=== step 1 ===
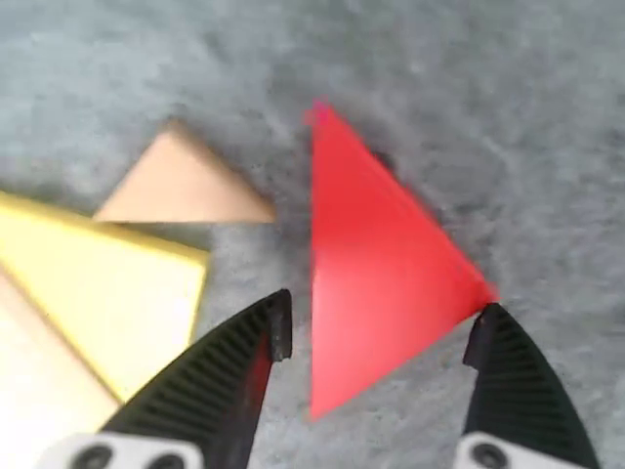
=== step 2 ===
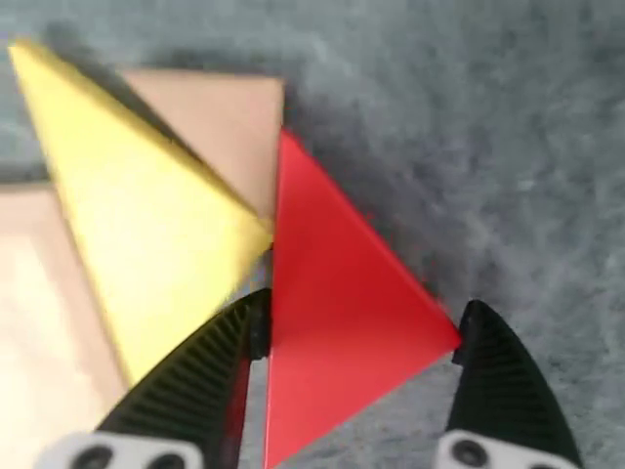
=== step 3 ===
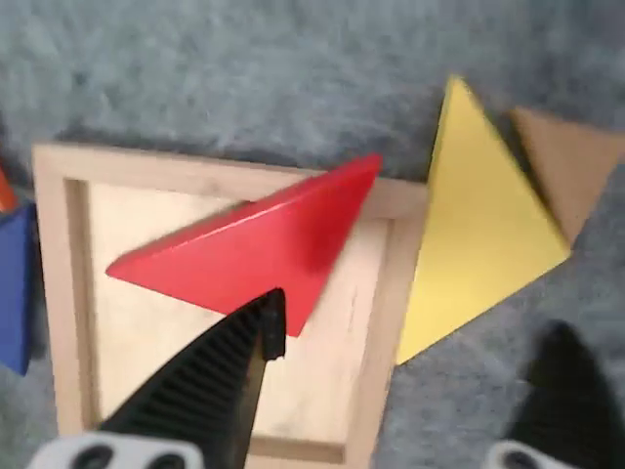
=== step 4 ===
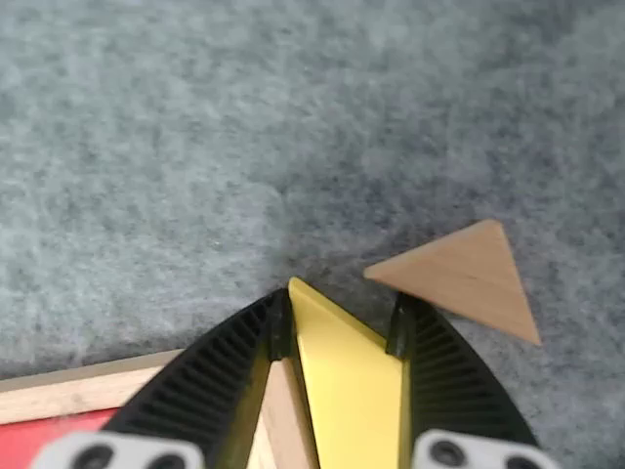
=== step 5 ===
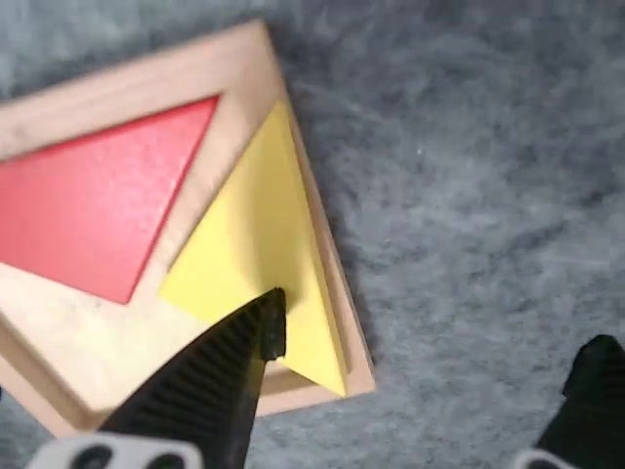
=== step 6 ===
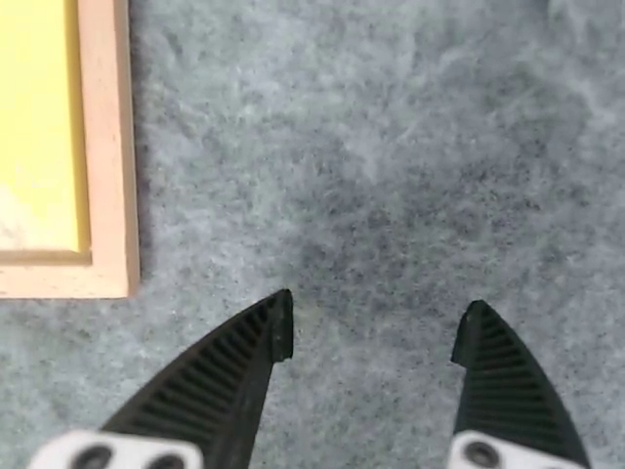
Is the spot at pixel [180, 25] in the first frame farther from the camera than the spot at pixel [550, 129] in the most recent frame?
No.
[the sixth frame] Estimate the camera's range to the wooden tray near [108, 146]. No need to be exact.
0.12 metres.
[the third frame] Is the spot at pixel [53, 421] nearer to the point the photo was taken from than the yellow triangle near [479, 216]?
No.
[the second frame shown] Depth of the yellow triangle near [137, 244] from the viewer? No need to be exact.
0.11 metres.
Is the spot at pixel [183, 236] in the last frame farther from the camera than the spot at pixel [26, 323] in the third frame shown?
No.
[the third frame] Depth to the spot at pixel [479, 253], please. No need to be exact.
0.15 metres.
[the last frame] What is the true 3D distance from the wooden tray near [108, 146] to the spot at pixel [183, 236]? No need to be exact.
0.03 metres.
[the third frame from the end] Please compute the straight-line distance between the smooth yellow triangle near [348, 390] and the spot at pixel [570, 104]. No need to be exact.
0.09 metres.
